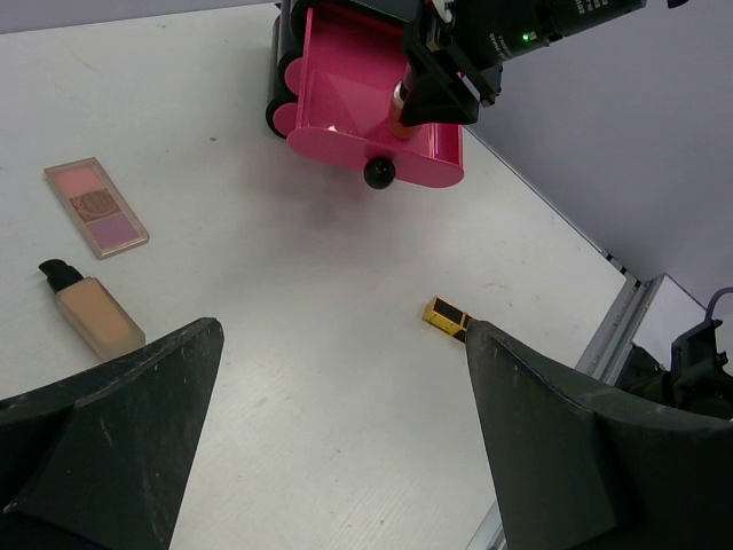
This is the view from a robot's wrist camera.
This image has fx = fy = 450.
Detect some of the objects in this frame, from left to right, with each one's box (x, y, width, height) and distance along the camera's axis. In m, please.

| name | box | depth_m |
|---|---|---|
| makeup palette | [45, 158, 104, 101] | 0.407 |
| small yellow black box | [423, 297, 49, 46] | 0.477 |

